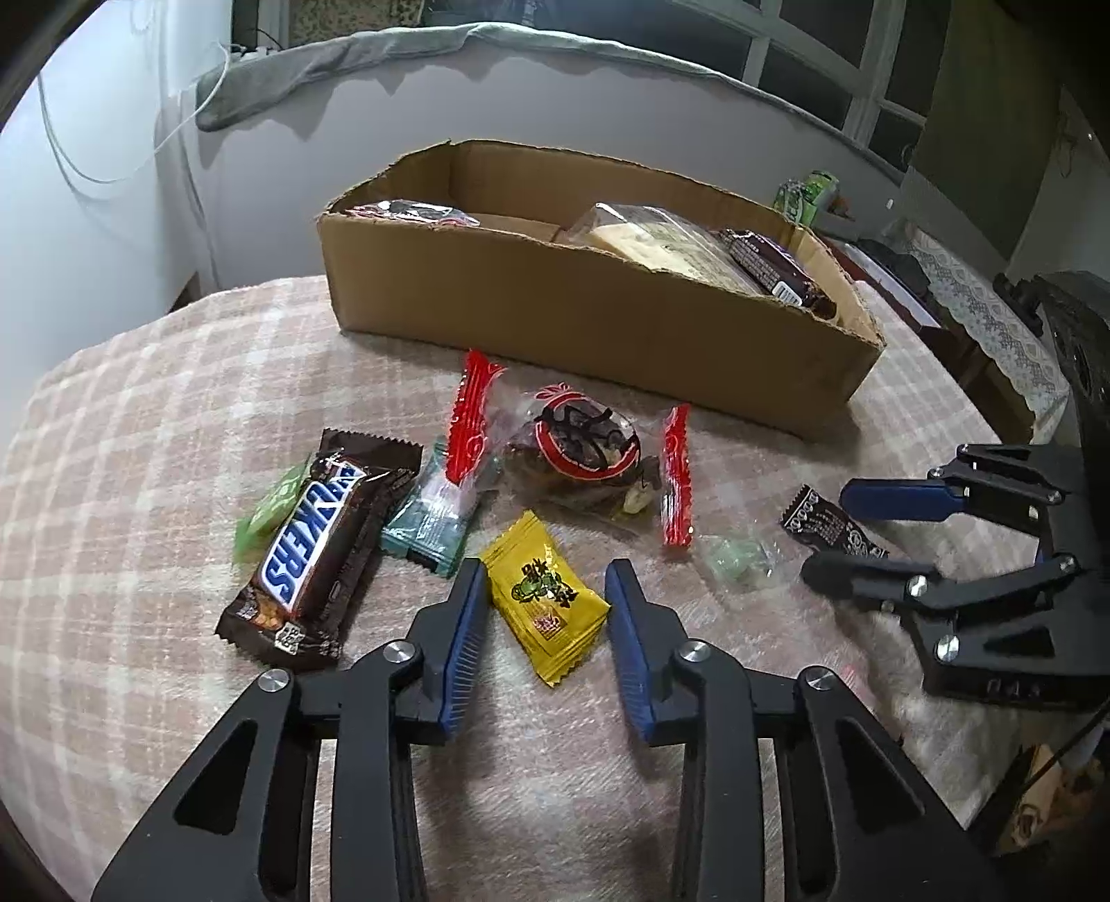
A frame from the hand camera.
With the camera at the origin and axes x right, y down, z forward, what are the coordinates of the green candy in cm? (-8.7, 1.5, 11.2)
